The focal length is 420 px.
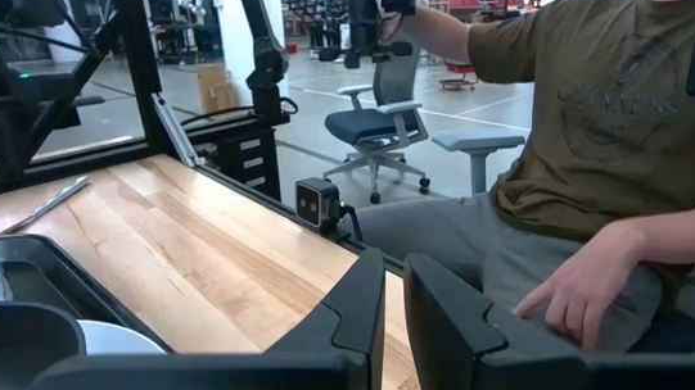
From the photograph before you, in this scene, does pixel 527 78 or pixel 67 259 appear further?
pixel 527 78

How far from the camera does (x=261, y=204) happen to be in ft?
1.84

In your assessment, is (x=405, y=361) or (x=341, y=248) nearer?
(x=405, y=361)

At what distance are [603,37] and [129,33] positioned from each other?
2.327ft

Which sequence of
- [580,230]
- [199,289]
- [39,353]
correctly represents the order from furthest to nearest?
[580,230], [199,289], [39,353]

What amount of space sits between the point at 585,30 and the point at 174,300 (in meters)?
0.61

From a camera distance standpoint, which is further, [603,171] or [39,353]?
[603,171]

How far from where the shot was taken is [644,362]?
0.115 feet

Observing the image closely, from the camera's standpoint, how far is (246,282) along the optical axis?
0.40 meters

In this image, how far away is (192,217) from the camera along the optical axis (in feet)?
1.74

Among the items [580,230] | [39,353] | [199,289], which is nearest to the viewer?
[39,353]

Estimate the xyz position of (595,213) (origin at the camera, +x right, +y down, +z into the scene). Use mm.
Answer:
(331, 25, 546)

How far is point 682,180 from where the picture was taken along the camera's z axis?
48.1cm

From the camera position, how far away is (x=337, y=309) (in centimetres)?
7.1

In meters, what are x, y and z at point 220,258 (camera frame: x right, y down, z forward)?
(-0.135, 0.068, 0.446)

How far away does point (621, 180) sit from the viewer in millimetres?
521

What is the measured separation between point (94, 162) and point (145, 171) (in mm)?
93

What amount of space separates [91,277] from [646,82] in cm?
64.3

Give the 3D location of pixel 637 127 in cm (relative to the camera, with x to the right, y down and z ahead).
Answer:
(35.7, -8.3, 50.0)

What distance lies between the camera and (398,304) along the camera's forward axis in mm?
357

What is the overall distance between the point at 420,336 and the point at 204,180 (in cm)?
60.2

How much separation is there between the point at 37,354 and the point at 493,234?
1.880 ft

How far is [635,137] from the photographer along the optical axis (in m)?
0.50
